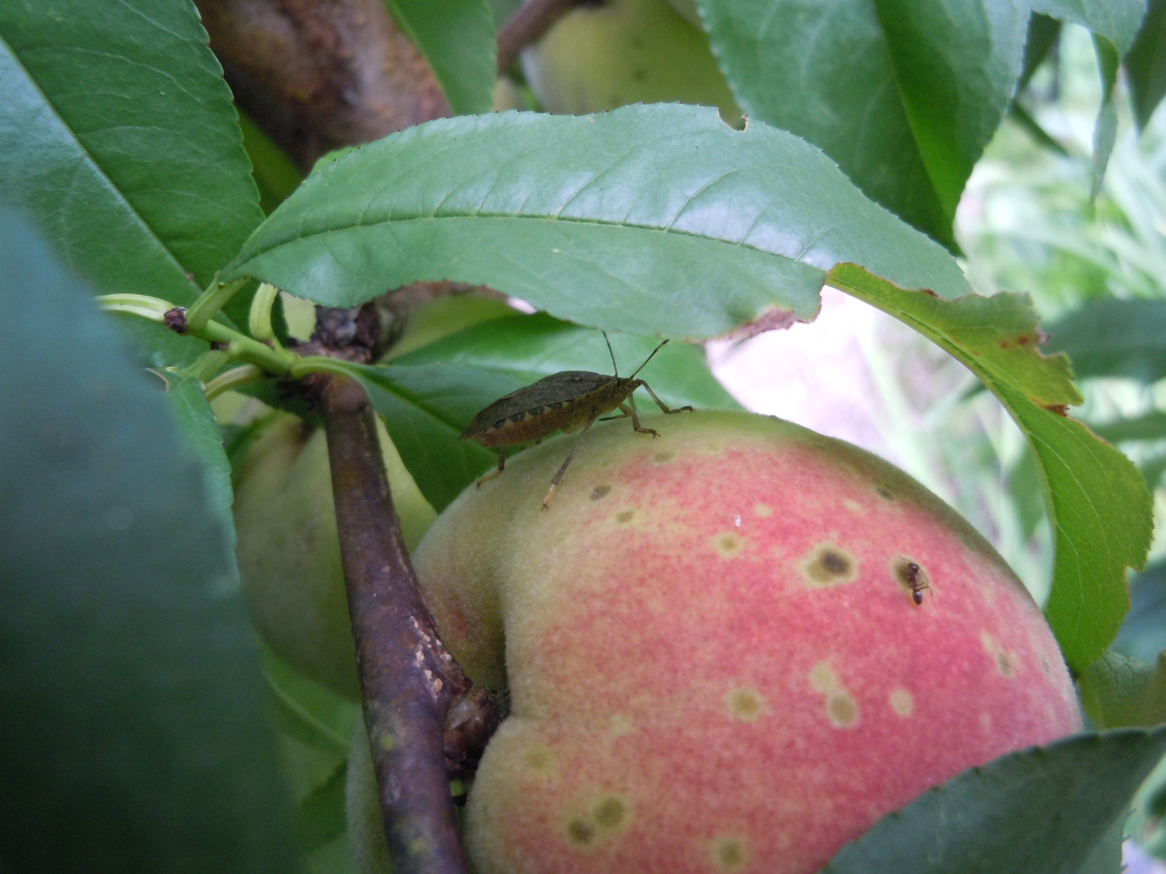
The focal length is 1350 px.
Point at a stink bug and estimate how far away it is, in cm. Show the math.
Position in the image: (559, 410)
Opposite edges: (461, 438), (666, 340)
Span in the image = √((666 - 461)² + (438 - 340)²) = 227 px
Real span ≈ 1.8 cm
Depth = focal length × real span / span in the image = 1350 × 1.8 / 227 = 10.7 cm
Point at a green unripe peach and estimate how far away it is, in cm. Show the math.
Position in the image: (308, 519)
Opposite edges: (269, 644), (427, 302)
Span in the image = √((427 - 269)² + (644 - 302)²) = 377 px
Real span ≈ 3.8 cm
Depth = focal length × real span / span in the image = 1350 × 3.8 / 377 = 13.6 cm
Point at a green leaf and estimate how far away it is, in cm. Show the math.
Position in the image: (591, 221)
Opposite edges: (271, 215), (953, 262)
Span in the image = √((953 - 271)² + (262 - 215)²) = 684 px
Real span ≈ 5.0 cm
Depth = focal length × real span / span in the image = 1350 × 5.0 / 684 = 9.9 cm
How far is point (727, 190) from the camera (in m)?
0.098
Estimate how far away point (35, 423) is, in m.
0.069
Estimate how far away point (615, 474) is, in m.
0.099
